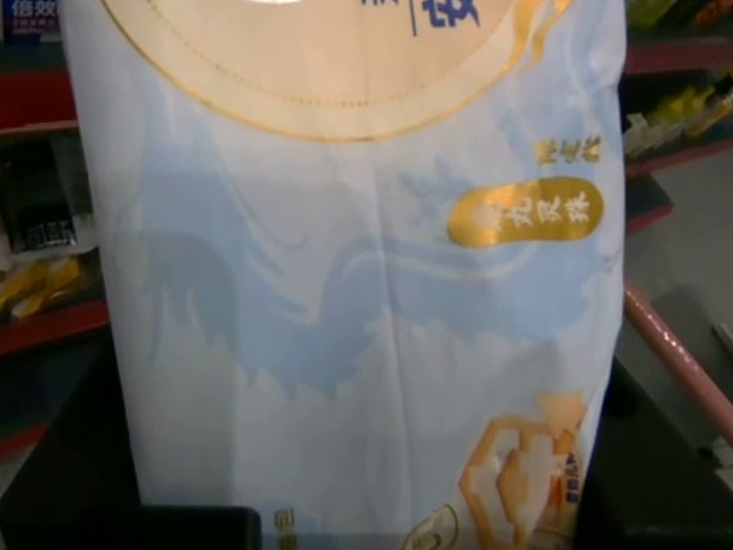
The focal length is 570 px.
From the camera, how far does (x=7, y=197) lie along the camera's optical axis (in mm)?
584

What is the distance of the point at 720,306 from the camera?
2.087 meters

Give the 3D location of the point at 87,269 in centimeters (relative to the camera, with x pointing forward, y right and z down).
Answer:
(62.6, -33.0, -0.5)

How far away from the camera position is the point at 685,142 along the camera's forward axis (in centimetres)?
149.1

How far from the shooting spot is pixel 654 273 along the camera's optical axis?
1985mm

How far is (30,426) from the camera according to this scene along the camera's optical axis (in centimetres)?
89.9

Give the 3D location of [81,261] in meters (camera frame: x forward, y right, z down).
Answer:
(0.614, -0.331, -0.015)

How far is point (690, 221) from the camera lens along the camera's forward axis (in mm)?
2206

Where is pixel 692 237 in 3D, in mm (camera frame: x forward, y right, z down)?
(2172, 1153, -137)

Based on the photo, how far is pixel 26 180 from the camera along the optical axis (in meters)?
0.597

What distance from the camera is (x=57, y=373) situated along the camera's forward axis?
37.29 inches

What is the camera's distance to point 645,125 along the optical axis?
3.981ft
